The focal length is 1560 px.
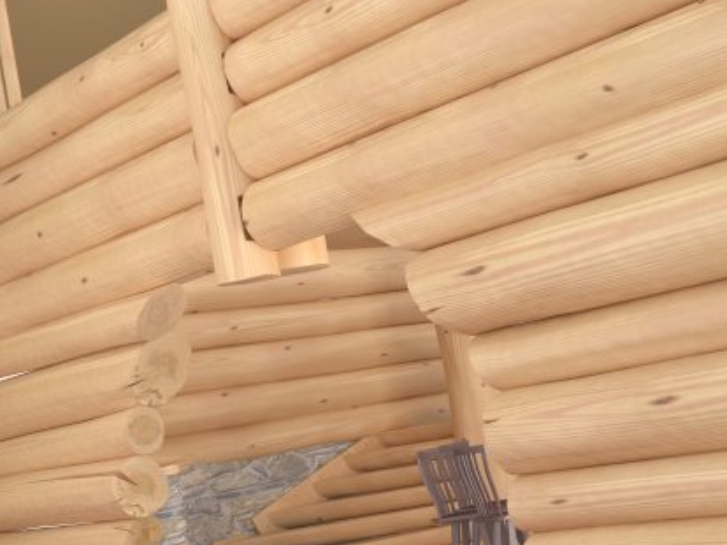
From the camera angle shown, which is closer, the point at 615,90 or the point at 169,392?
the point at 615,90

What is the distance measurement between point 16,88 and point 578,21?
6688 millimetres

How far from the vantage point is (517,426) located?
25.9 feet

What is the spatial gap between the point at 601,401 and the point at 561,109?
1415 millimetres

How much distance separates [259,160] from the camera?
9.81 m

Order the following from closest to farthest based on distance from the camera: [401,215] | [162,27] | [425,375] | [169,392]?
1. [401,215]
2. [162,27]
3. [169,392]
4. [425,375]

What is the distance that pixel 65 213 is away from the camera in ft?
38.9

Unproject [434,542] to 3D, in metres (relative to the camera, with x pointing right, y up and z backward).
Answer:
(0.60, -2.31, -13.30)

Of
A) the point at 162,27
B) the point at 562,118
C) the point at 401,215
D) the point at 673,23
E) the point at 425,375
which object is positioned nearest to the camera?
the point at 673,23

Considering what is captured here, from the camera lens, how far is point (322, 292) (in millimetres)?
14400

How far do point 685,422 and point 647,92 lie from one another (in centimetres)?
151

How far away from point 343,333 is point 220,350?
4.31ft

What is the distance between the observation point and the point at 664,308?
717 centimetres

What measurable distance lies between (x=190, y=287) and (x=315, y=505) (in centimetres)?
217

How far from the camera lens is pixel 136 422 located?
11660 mm

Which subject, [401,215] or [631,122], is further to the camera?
[401,215]

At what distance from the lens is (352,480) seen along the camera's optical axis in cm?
1395

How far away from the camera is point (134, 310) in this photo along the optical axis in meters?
11.2

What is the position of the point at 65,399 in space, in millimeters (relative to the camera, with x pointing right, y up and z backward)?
(-2275, -990, -12355)

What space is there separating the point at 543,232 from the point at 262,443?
6645 millimetres

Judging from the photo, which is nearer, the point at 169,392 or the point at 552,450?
the point at 552,450

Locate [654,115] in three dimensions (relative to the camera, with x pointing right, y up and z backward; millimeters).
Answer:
(1325, 723, -7079)

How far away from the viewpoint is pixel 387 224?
8737 millimetres
